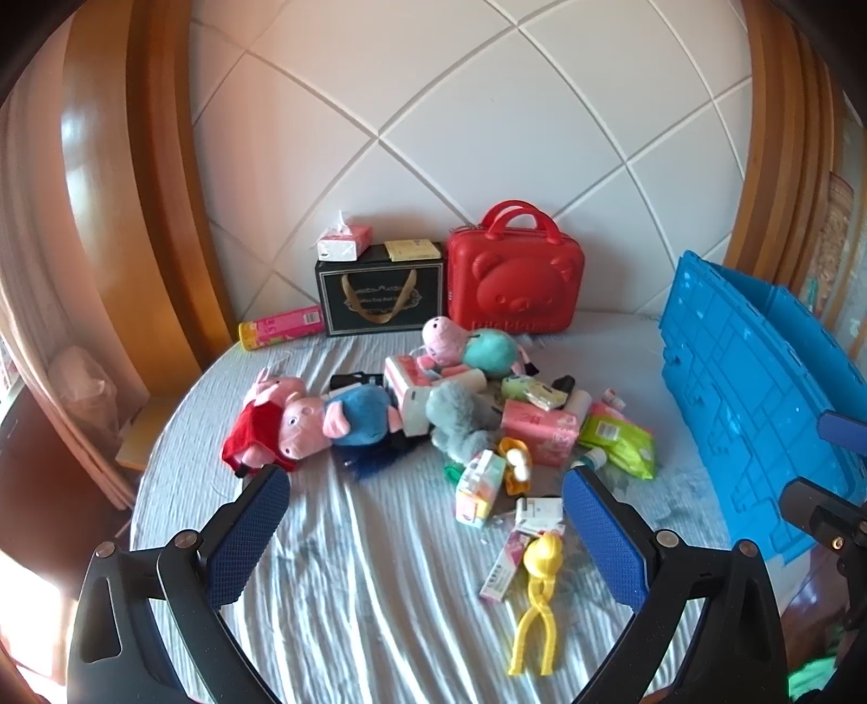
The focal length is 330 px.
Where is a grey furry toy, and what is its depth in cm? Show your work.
Position in the image: (465, 421)
Endpoints: (428, 398), (494, 448)
Size in the image = sqrt((494 - 428)^2 + (448 - 398)^2) = 83 px
Physical size ≈ 11.4 cm
Distance = focal length * physical size / size in the image = 330 * 11.4 / 83 = 45.3 cm
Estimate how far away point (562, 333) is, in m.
0.794
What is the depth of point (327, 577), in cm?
37.3
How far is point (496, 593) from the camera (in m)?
0.345
